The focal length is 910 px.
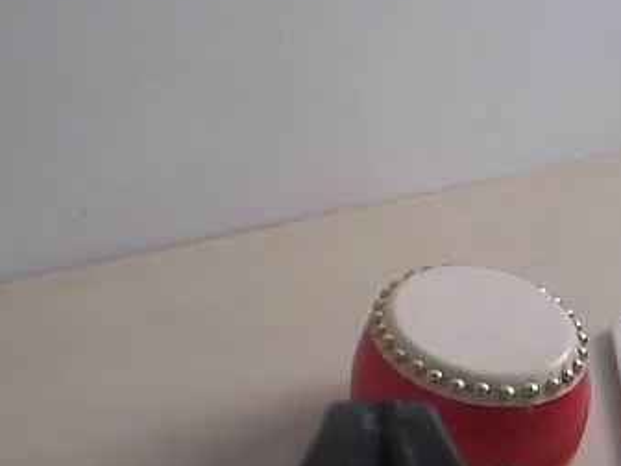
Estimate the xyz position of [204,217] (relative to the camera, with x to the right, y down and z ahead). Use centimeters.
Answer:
(-8.4, -1.3, 73.4)

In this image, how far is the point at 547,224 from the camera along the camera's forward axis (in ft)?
2.674

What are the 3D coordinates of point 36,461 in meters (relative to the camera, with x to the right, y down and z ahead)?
(-0.155, 0.130, 0.537)

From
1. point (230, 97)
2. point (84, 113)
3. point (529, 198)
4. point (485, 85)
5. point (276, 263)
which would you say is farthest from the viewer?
point (529, 198)

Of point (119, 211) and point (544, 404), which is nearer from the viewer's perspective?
point (544, 404)

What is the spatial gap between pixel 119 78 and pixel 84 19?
50 mm

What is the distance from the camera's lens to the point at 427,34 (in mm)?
733

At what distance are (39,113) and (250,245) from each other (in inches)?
8.07

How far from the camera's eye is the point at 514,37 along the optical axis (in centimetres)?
78.3

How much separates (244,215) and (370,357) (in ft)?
0.926

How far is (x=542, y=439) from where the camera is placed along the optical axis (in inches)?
18.34

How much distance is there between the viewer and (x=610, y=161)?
0.938m

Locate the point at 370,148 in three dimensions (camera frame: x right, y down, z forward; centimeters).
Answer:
(5.2, -7.2, 77.6)

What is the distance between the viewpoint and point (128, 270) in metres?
0.707

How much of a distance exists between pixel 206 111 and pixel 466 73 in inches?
9.45

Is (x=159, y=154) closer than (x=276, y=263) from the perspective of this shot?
Yes

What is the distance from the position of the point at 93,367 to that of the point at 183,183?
16.3 centimetres

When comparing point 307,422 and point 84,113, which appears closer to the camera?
point 307,422

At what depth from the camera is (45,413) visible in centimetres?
57.0

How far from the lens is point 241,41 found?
2.149 feet

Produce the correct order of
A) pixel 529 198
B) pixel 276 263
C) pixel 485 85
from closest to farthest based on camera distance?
pixel 276 263, pixel 485 85, pixel 529 198

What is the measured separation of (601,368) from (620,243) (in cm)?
19.0

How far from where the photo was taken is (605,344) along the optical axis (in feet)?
2.182
